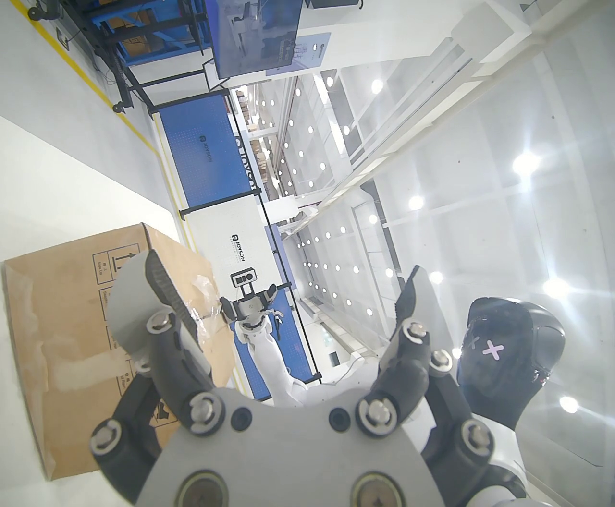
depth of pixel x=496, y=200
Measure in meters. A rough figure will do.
3.6 m.
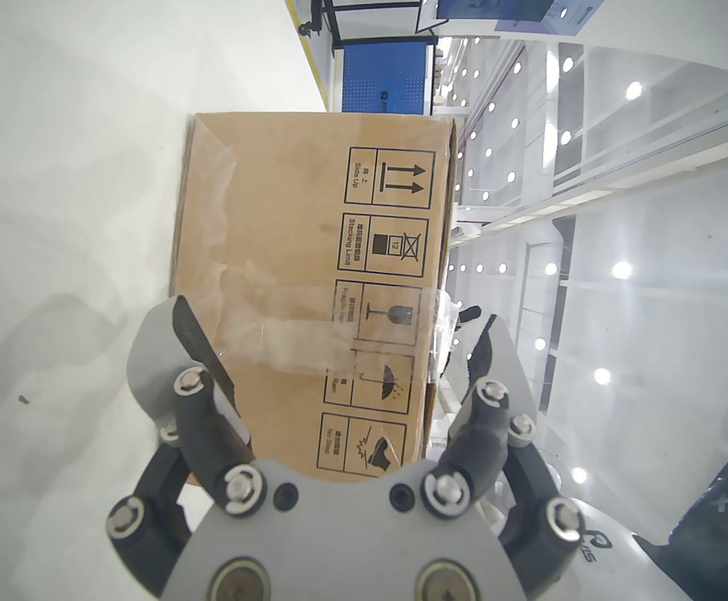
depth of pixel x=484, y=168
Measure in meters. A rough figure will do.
5.6 m.
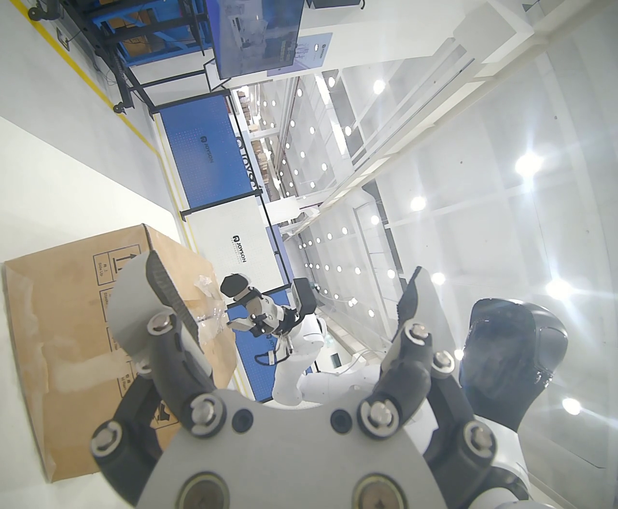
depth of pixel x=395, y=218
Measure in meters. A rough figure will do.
5.2 m.
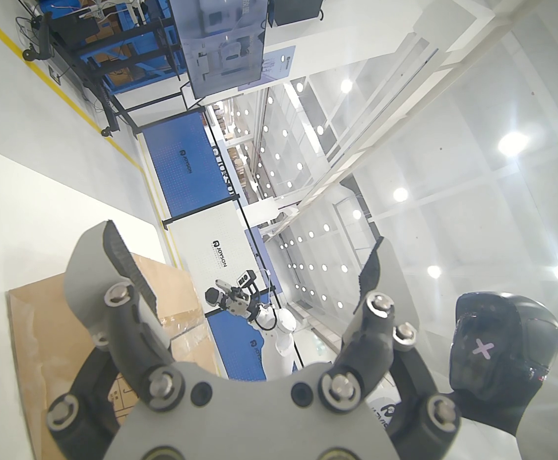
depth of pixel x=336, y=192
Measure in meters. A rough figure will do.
6.3 m.
